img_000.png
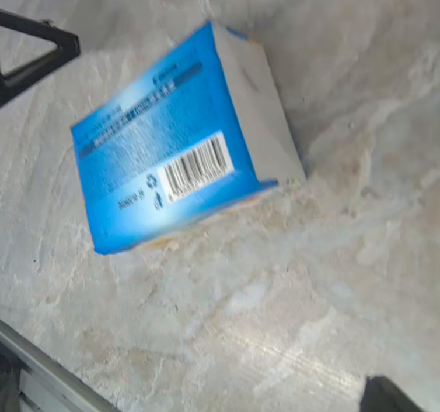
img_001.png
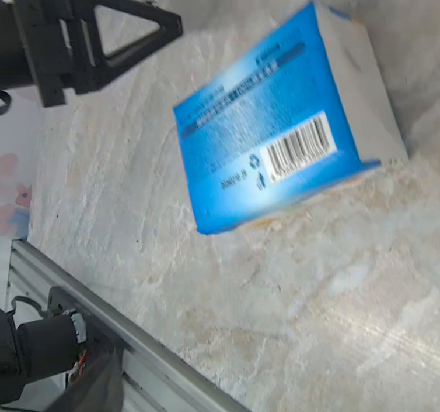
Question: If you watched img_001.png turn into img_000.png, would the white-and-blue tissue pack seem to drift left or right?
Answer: left

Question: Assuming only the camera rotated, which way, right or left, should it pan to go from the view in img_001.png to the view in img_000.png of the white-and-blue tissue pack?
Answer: right

